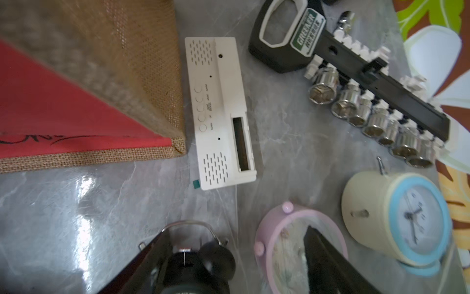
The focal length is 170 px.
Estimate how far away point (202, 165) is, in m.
0.164
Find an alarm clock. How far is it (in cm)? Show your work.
Position in the image: (394, 206)
Edges: (378, 251), (422, 175)
Size in the image = sqrt((422 - 378)^2 + (251 - 175)^2) = 88 px
Actual size: about 8.3 cm
Distance from the camera = focal length * actual size / size in the image = 170 * 8.3 / 88 = 16.0 cm
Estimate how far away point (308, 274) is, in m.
0.089
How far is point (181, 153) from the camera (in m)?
0.176
